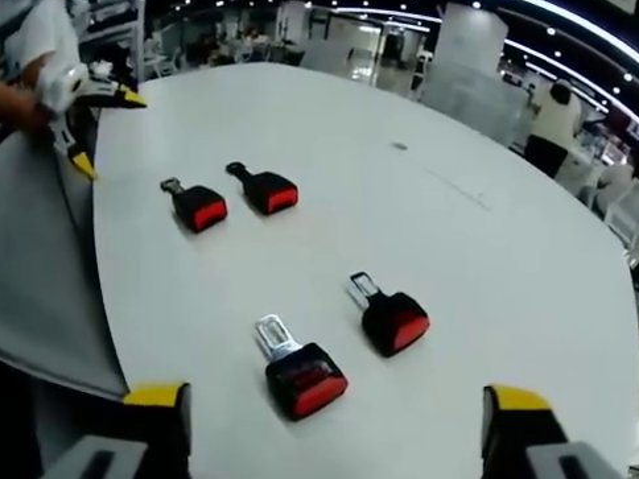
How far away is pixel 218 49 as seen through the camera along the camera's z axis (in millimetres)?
4043

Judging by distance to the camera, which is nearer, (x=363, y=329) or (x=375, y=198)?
(x=363, y=329)

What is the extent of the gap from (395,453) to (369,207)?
0.307 metres

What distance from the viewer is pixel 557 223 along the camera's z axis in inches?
19.20

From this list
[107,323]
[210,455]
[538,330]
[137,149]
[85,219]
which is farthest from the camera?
[137,149]

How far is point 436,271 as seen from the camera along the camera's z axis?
311mm

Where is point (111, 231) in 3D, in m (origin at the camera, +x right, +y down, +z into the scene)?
(-0.277, -0.018, 0.298)

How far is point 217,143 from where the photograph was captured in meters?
0.508

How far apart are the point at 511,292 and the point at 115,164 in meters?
0.710

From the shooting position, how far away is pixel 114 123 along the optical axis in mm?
644

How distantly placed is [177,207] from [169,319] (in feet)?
0.495

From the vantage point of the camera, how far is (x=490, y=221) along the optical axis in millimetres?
420

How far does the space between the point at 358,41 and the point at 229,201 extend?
514.2cm

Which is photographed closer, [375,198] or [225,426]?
[225,426]

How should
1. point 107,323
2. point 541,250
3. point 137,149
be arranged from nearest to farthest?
point 107,323
point 541,250
point 137,149

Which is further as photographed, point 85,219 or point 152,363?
point 85,219

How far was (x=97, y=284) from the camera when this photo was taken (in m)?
0.257

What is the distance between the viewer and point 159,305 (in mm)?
232

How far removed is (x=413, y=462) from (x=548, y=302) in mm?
305

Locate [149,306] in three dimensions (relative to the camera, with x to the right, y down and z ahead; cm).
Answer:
(-16.5, 6.1, 22.9)

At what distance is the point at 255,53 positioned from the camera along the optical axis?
425.6 centimetres

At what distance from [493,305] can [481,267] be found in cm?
6.3

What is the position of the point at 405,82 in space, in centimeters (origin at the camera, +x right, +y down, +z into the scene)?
(141.4, -266.2, 399.5)
